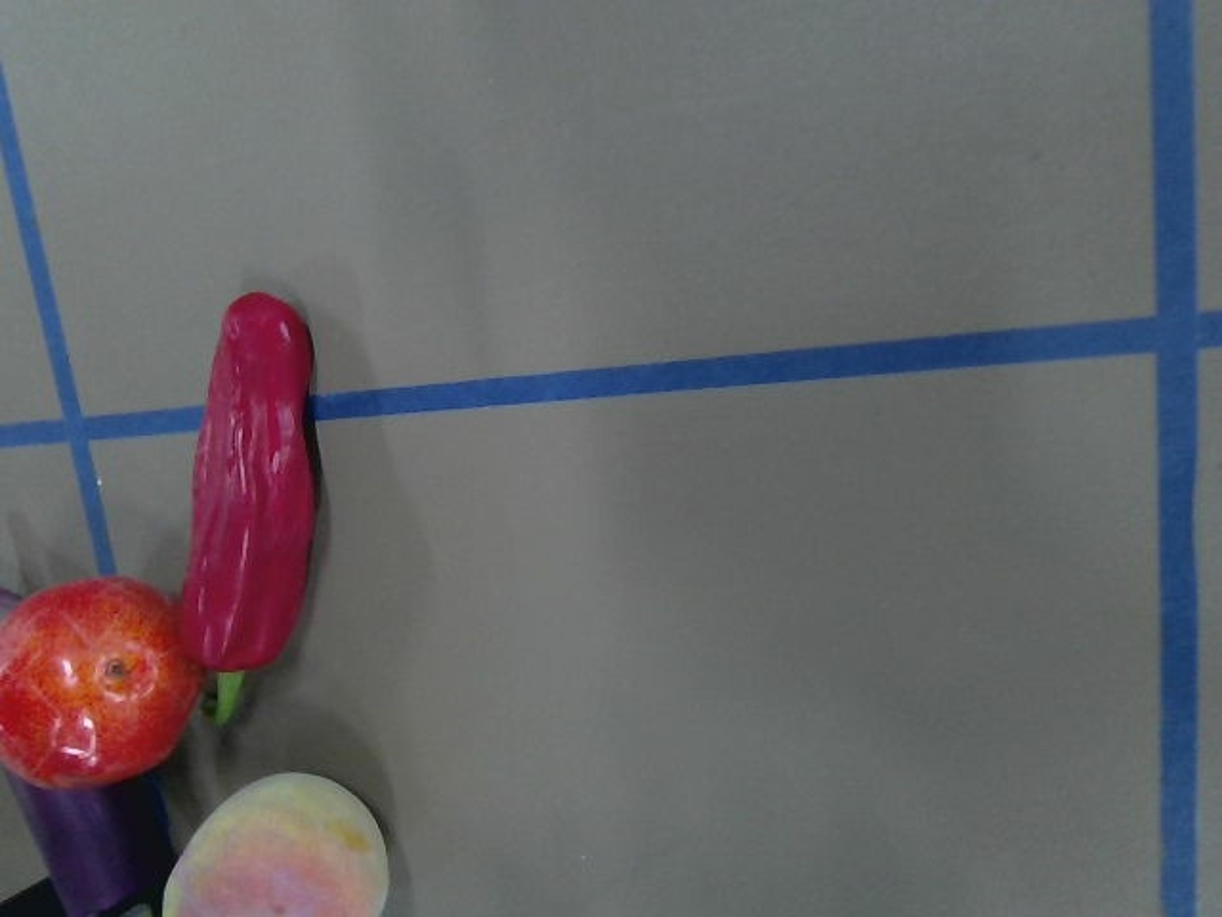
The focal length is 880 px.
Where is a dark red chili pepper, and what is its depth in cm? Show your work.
Pixel: (252, 488)
Edges: (237, 671), (273, 296)
Size in the image = sqrt((273 - 237)**2 + (671 - 296)**2) = 377 px
Actual size ~ 13.6 cm
Distance = focal length * actual size / size in the image = 880 * 13.6 / 377 = 31.7 cm
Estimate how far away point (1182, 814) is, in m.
0.264
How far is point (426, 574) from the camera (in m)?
0.325
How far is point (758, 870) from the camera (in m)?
0.309
